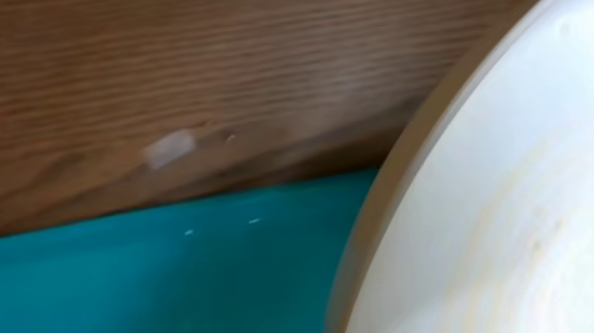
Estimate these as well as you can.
How far away from the viewer does the surface at column 43, row 283 sit? Report lengths in mm. Answer in JSON.
Answer:
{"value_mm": 251}
Say the depth of the surface at column 246, row 292. Report lengths in mm. Answer in JSON.
Answer:
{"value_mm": 253}
how about the surface at column 9, row 49, is it farther than 110 mm from the camera
Answer in JSON.
Answer:
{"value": true}
From where this photo was taken, how far away is the surface at column 262, row 276? Report lengths in mm. Answer in JSON.
Answer:
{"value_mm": 254}
how far is the surface at column 77, row 231 from the surface at column 9, row 49 in real life
Report lengths in mm. Answer in JSON.
Answer:
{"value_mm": 100}
Are the camera and the surface at column 147, row 267 separated by more than 130 mm? Answer in JSON.
Answer:
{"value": true}
